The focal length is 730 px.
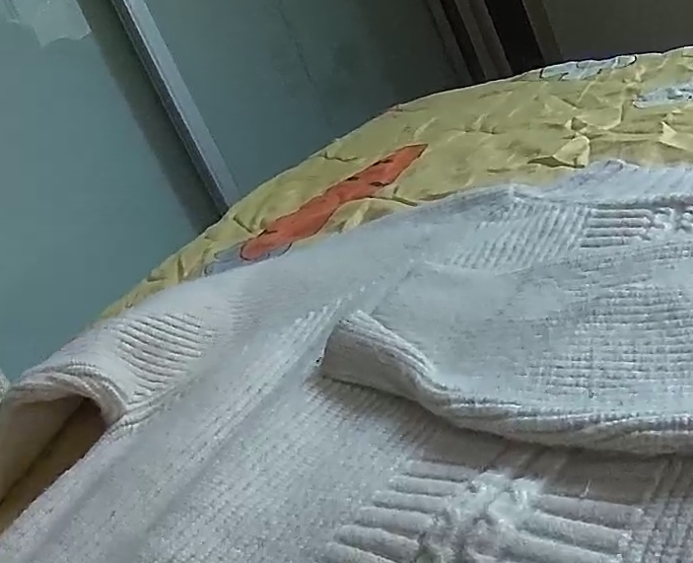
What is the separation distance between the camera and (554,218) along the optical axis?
0.35 metres

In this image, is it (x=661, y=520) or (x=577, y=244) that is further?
(x=577, y=244)

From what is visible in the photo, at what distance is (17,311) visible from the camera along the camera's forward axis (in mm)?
899

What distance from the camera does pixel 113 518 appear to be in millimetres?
280

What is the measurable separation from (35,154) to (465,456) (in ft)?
2.88

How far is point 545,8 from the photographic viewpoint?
1399 millimetres

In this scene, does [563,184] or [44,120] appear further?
[44,120]

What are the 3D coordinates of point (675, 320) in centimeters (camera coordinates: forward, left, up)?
(22.4, -10.7, -1.1)

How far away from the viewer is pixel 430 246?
1.280ft

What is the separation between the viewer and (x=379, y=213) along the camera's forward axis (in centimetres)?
50.0

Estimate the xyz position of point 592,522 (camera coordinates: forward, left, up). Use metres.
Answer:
(0.172, -0.062, -0.061)

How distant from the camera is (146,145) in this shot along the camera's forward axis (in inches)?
41.84

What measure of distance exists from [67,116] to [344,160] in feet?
1.58

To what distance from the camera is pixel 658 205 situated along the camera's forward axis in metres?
0.32

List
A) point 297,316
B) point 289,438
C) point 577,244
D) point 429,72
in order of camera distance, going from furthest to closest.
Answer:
point 429,72
point 297,316
point 577,244
point 289,438

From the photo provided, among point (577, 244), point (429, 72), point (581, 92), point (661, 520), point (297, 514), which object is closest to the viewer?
point (661, 520)

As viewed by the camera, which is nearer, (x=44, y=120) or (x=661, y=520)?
(x=661, y=520)

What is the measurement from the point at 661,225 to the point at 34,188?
847 mm

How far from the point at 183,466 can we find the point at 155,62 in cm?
86.0

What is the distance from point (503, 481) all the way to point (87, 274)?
884 millimetres

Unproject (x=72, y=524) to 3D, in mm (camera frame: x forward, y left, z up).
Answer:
(283, 119, -95)

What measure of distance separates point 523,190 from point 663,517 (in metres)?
0.26

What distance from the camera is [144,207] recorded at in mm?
1054
